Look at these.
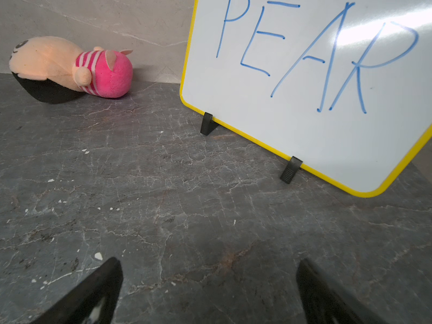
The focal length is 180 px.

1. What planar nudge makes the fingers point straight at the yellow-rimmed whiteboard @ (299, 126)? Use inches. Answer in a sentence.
Translate 3.9 inches to the right and 1.1 inches up.
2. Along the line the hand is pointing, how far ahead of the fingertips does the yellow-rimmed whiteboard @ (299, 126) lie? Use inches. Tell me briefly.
Roughly 5.7 inches.
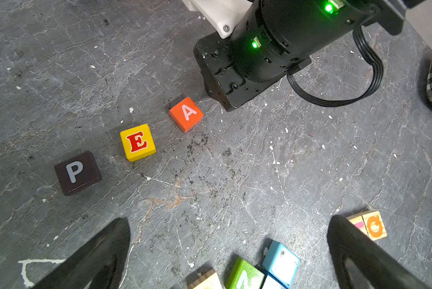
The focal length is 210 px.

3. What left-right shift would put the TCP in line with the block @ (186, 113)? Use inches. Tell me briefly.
About 2.0 inches to the left.
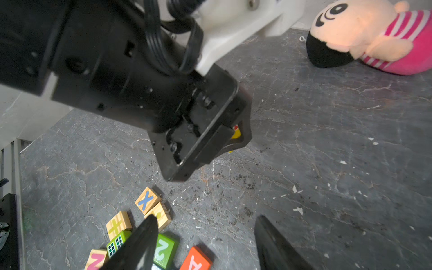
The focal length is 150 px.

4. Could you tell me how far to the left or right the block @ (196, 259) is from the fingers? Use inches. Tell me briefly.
Probably 0.6 inches to the left.
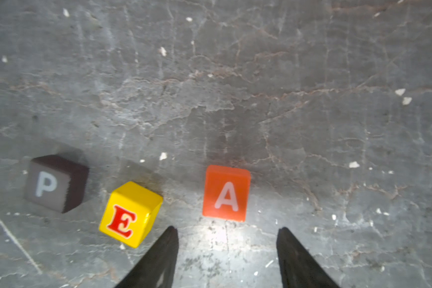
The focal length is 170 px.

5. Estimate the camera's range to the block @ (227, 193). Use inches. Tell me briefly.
Depth: 4.1 inches.
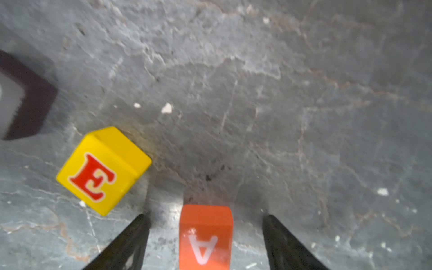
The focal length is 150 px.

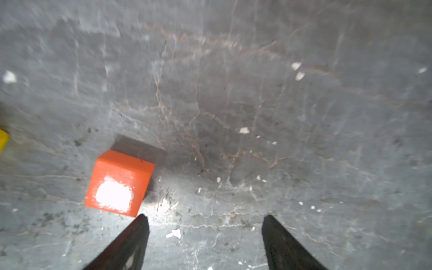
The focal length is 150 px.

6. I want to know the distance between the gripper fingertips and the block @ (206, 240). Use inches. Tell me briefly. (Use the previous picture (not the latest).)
Roughly 0.7 inches.
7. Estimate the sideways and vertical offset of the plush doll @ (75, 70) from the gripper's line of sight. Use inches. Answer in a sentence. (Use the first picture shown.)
9.0 inches to the left and 3.2 inches up should do it.
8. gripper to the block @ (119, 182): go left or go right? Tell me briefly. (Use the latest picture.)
Left, judging by the image.
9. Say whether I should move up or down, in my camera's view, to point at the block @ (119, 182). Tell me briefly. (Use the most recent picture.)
Up, in the image.
